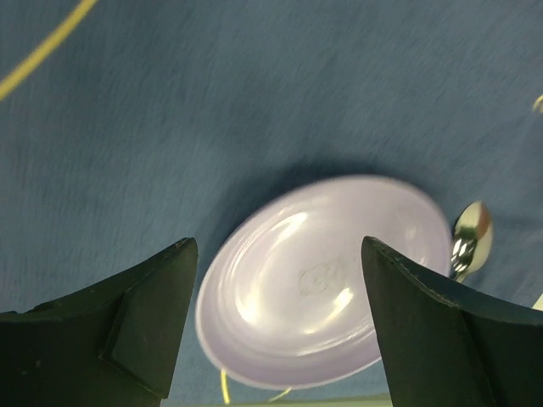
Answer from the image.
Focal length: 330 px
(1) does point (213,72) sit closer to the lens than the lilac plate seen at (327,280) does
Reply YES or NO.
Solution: YES
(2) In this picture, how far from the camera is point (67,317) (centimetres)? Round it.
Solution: 6 cm
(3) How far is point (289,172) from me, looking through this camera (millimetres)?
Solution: 215 mm
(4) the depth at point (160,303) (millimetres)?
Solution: 105 mm
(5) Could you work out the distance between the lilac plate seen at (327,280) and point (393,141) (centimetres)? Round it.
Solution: 12 cm
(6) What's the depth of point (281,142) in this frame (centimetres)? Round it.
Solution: 20 cm
